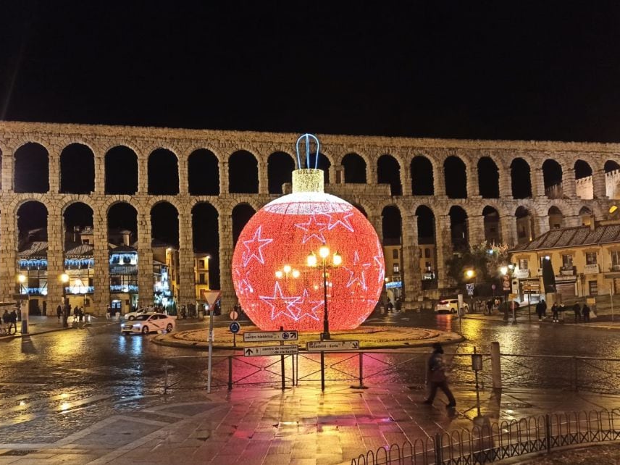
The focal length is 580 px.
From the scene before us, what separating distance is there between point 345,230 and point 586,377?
10.4 meters

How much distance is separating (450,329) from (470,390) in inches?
690

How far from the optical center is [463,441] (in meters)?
7.88

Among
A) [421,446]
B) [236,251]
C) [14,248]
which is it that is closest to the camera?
[421,446]

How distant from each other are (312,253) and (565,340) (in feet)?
34.4

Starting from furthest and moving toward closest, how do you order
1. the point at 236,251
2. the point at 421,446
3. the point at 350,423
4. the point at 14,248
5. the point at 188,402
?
the point at 14,248
the point at 236,251
the point at 188,402
the point at 350,423
the point at 421,446

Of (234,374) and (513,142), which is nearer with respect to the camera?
(234,374)

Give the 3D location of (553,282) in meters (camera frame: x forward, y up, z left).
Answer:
(39.87, -3.45, -16.64)

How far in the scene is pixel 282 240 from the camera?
21.3 m

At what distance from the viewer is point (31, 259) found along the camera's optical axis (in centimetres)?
6352

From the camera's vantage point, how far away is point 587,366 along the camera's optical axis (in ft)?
48.7

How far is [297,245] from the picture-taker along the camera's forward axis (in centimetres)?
2126

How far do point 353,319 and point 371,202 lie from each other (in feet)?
111

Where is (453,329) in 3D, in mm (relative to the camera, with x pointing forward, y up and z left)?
(29227, -4844, -7204)

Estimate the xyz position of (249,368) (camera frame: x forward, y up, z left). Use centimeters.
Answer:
(1605, -372, 166)

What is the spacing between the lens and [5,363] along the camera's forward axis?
18.7 meters

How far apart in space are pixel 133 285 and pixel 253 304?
156 ft

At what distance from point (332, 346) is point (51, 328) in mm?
28841

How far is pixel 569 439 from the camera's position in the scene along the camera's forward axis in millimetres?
7522

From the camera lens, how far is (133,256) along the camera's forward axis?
66577 mm

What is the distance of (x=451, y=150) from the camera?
2338 inches

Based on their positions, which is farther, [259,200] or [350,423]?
[259,200]

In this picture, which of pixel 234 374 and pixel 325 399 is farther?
pixel 234 374
